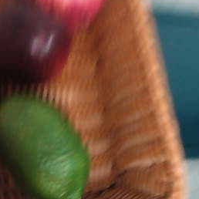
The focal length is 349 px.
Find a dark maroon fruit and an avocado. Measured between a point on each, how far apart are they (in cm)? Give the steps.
Dark maroon fruit: pixel (24, 38), depth ≈ 23.7 cm
Avocado: pixel (41, 149), depth ≈ 23.1 cm
Difference in the image plane ≈ 7.6 cm
Depth difference = 23.7 − 23.1 = 0.6 cm
Distance = √(difference in the image plane² + depth difference²) = √(7.6² + 0.6²) = 7.6 cm
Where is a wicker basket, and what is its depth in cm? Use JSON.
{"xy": [155, 117], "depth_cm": 26.7}
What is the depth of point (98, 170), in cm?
29.2
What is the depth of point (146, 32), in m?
0.29
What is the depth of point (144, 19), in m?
0.29
